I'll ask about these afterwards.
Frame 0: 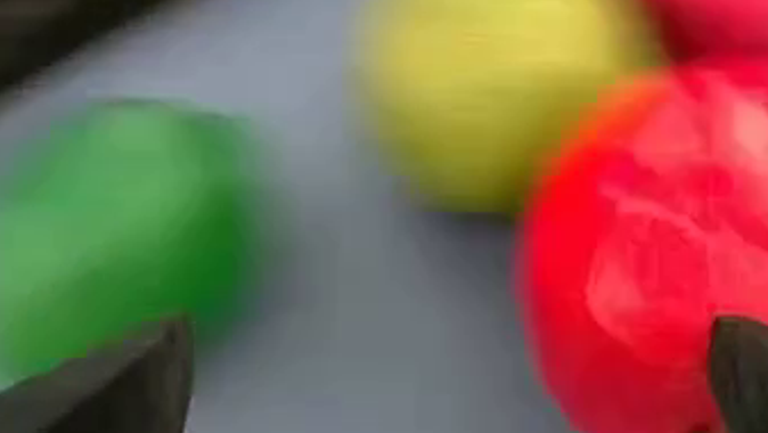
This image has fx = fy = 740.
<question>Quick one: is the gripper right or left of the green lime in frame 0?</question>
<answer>right</answer>
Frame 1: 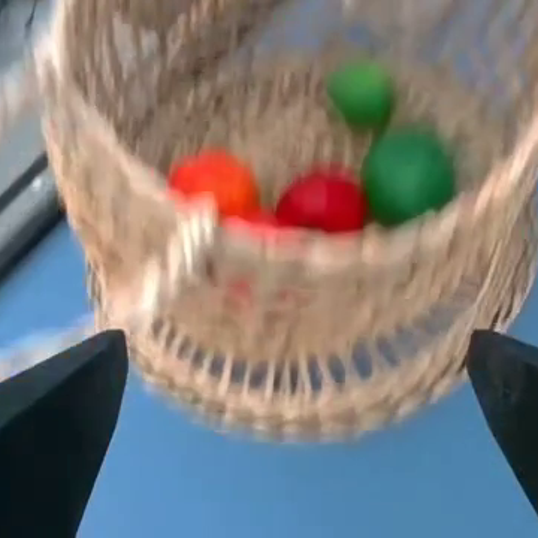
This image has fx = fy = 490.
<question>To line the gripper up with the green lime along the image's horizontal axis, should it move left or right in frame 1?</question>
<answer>right</answer>
